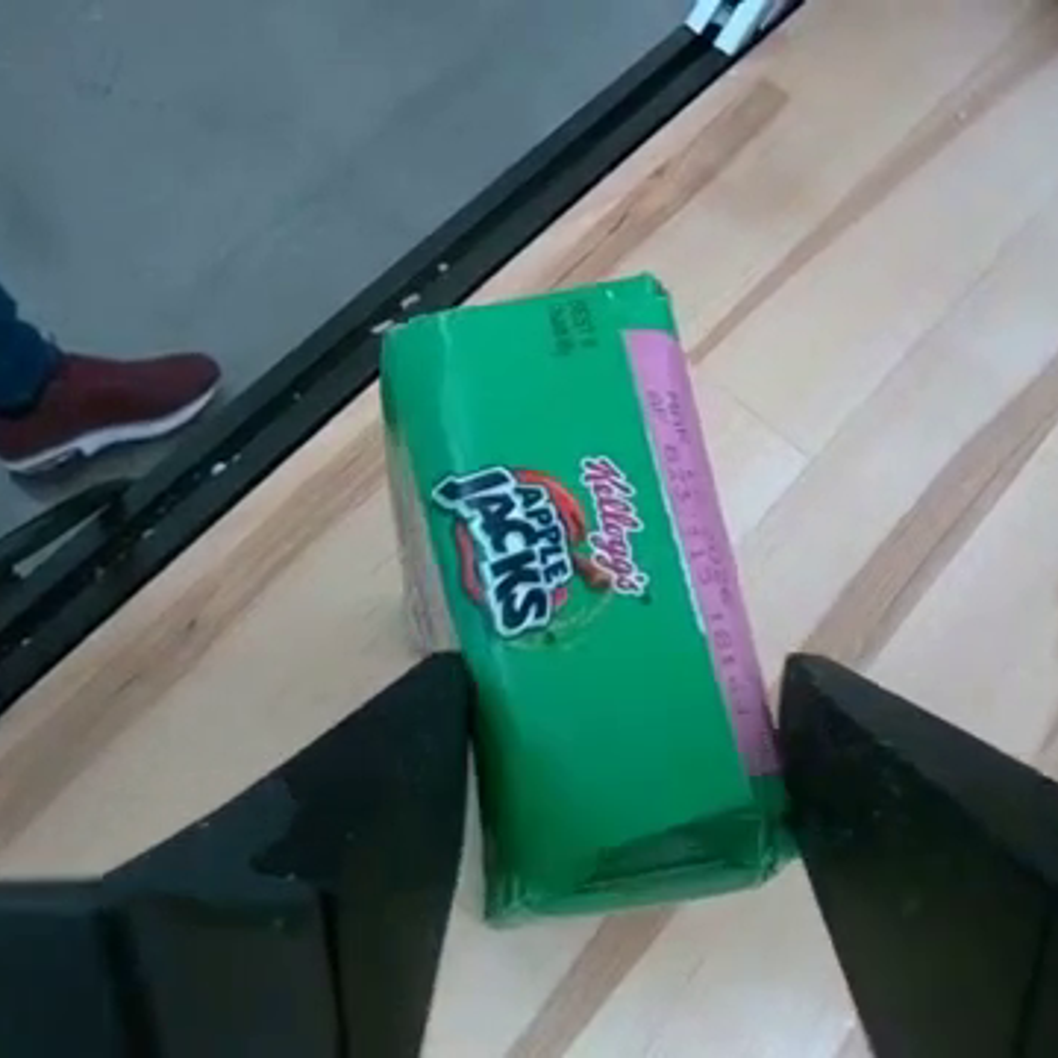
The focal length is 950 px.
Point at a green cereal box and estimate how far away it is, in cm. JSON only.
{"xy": [568, 556], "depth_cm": 10.4}
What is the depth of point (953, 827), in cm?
6.9
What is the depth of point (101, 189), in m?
1.23
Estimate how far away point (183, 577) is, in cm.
23.1
